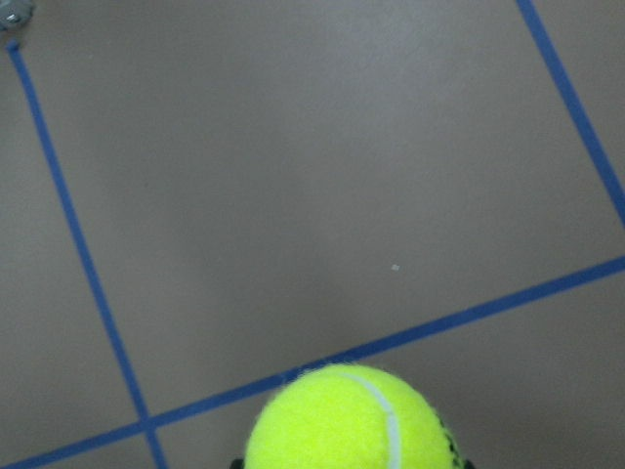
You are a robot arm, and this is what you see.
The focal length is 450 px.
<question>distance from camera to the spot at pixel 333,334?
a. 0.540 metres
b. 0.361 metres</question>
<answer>b</answer>
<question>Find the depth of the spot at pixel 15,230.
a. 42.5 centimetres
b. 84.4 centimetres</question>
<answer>a</answer>
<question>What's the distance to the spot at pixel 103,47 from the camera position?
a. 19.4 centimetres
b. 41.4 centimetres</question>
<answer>b</answer>
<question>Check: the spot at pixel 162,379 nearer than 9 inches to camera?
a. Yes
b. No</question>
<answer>b</answer>
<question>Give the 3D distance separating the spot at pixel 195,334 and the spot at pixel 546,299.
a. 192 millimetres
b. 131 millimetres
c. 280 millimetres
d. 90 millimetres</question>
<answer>c</answer>
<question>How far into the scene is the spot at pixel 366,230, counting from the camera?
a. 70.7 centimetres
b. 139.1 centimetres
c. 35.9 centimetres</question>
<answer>c</answer>
